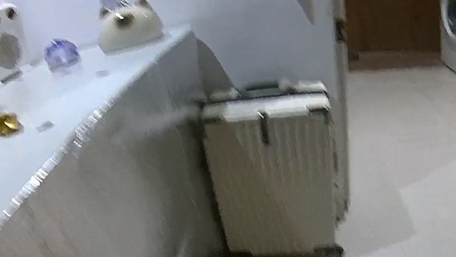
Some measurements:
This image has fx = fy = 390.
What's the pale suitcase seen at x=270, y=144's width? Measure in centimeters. 34.5 cm
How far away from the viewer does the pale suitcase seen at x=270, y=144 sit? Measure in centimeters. 101.0 cm
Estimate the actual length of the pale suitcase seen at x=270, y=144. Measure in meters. 0.509 m
